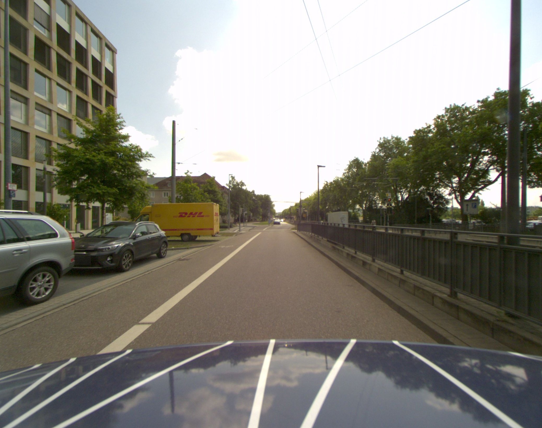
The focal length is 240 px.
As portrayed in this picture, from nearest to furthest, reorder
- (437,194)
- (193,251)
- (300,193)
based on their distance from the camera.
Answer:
(193,251) → (300,193) → (437,194)

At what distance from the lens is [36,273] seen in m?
4.79

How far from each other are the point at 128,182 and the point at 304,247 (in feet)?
35.5

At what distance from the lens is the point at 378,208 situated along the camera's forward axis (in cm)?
6053

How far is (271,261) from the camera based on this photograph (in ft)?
31.2

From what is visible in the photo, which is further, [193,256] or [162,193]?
[162,193]

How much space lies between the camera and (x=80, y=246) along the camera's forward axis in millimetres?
6910

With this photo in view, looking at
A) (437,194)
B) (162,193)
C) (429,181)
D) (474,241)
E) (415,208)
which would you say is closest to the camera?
(474,241)

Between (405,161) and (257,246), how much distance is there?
34.2 m

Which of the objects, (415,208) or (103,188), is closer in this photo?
(103,188)

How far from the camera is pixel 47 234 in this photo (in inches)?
196

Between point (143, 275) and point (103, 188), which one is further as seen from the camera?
point (103, 188)

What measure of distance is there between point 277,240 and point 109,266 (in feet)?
43.6

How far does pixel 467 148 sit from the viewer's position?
86.7 feet

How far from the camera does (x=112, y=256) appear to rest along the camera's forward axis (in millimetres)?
6855

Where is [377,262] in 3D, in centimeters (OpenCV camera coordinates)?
(263, 119, 582)

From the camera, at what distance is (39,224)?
196 inches

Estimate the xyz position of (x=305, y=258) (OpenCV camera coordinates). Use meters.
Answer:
(1.46, 1.90, 10.07)

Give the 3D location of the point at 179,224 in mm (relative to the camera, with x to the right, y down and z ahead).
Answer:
(-6493, 741, 17131)

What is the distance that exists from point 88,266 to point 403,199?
5273 centimetres

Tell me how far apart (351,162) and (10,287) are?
75693mm

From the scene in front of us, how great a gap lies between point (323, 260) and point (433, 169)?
3003cm

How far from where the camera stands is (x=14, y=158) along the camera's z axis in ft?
81.0
